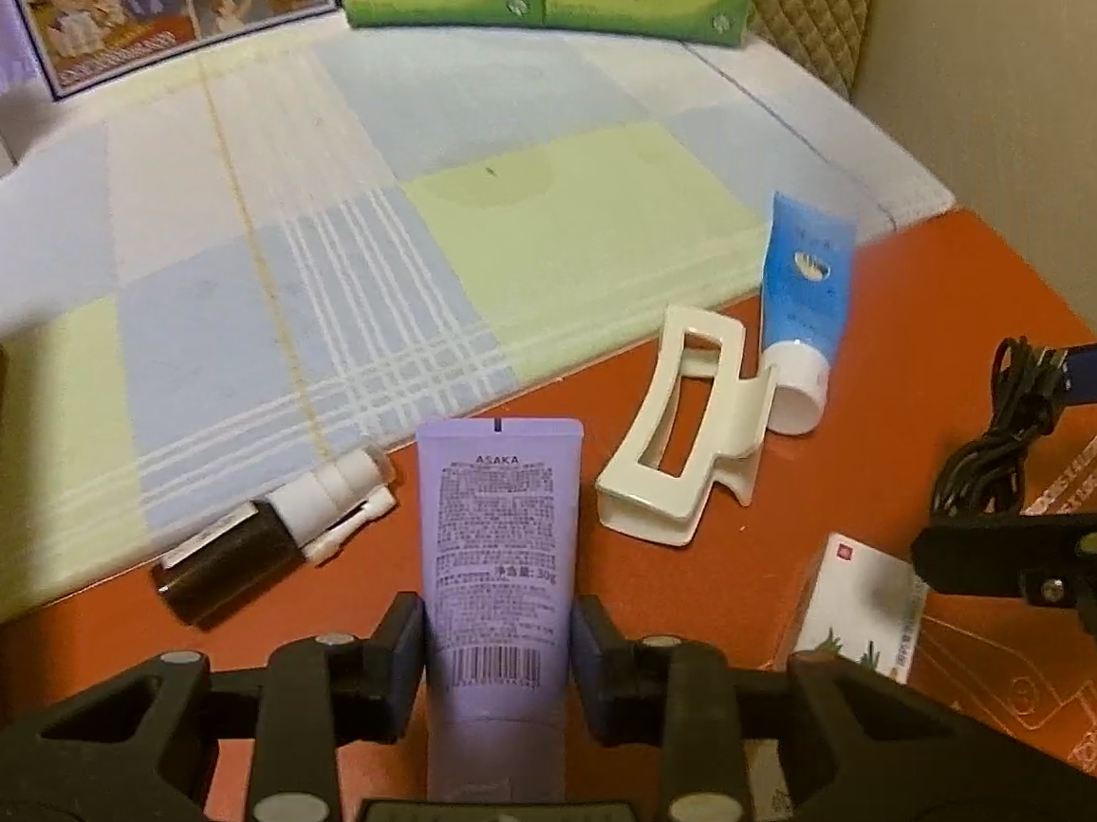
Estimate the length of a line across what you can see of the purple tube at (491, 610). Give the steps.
Actual size: about 3.0 cm
Opposite edges: (427, 610), (568, 610)
Apparent size = 568 - 427 = 141 px
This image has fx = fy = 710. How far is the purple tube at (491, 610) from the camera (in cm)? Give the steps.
Distance = focal length * actual size / apparent size = 710 * 3.0 / 141 = 15.1 cm
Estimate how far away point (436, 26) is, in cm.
41.7
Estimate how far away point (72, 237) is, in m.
0.317
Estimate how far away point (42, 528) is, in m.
0.233
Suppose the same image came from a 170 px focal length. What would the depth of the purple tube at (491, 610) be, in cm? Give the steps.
Distance = focal length * actual size / apparent size = 170 * 3.0 / 141 = 3.6 cm
